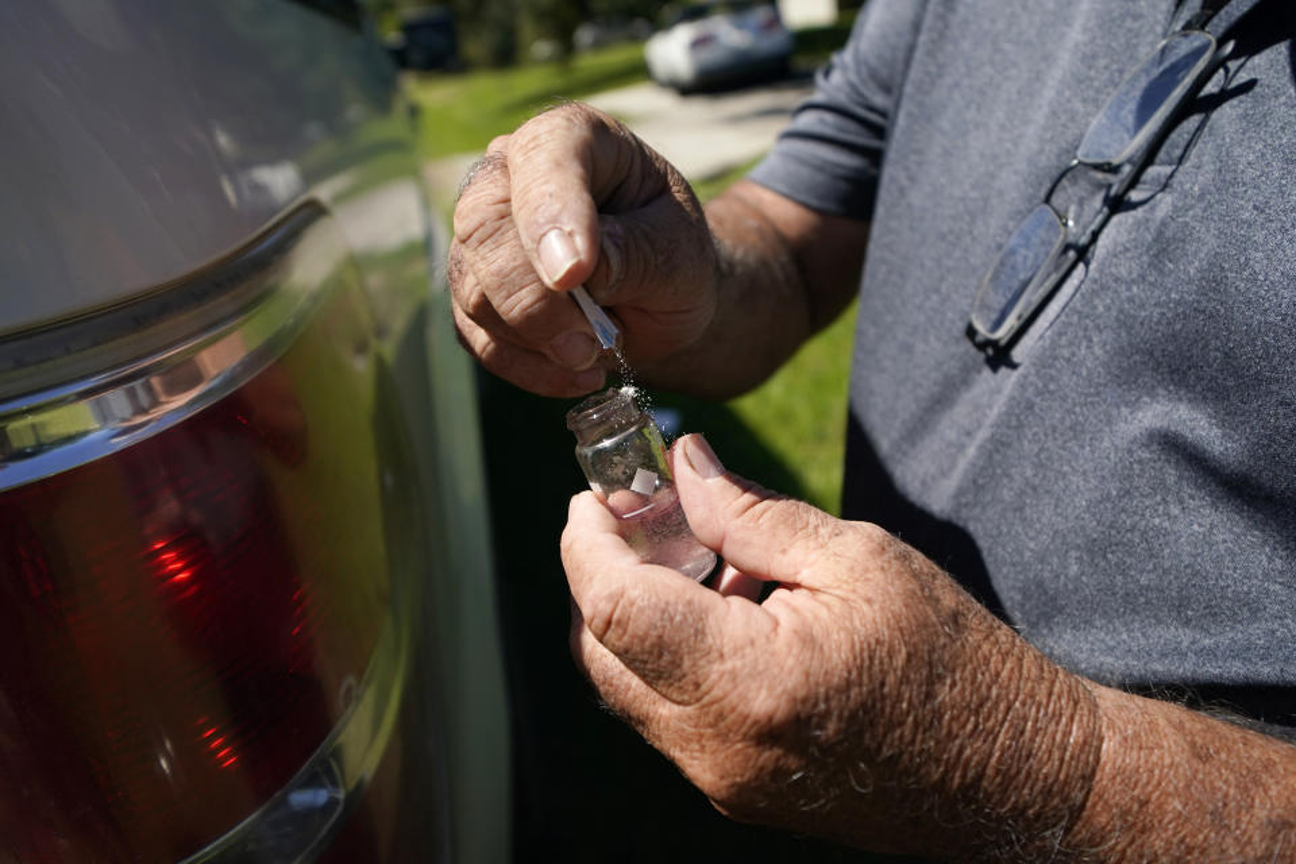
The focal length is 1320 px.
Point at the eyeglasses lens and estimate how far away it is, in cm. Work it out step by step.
Position in the image: (1146, 99)
Endpoints: (1087, 164), (1207, 34)
Span in the image = √((1207 - 1087)² + (164 - 34)²) = 177 px
Physical span ≈ 5.3 cm
Depth = focal length × physical span / span in the image = 1320 × 5.3 / 177 = 39.5 cm
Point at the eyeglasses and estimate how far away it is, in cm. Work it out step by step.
Position in the image: (1087, 189)
Endpoints: (976, 346), (1200, 30)
Span in the image = √((1200 - 976)² + (346 - 30)²) = 387 px
Physical span ≈ 11.9 cm
Depth = focal length × physical span / span in the image = 1320 × 11.9 / 387 = 40.6 cm
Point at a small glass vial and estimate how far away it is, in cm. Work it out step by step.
Position in the image: (636, 479)
Endpoints: (590, 397), (690, 578)
Span in the image = √((690 - 590)² + (578 - 397)²) = 207 px
Physical span ≈ 5.8 cm
Depth = focal length × physical span / span in the image = 1320 × 5.8 / 207 = 37.0 cm
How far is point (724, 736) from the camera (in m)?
0.322
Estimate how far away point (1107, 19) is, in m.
0.418
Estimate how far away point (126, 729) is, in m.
0.295
